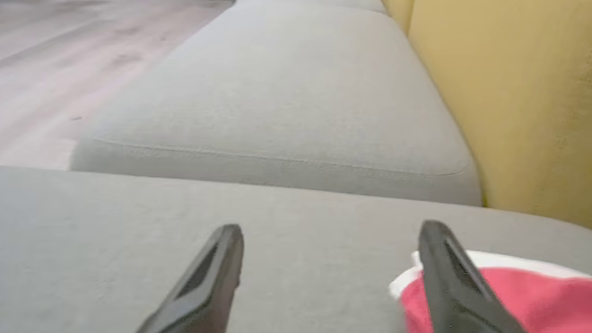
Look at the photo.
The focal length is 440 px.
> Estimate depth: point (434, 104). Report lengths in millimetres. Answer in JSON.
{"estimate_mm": 736}
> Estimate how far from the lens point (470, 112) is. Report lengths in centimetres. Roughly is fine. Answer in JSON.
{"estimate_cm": 74}
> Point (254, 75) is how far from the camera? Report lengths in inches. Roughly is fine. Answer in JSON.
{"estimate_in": 29}
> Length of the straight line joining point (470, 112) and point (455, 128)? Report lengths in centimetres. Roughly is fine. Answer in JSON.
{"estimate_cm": 9}
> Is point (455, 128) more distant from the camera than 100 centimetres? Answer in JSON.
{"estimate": false}
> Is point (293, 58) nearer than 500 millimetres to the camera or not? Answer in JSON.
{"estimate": false}
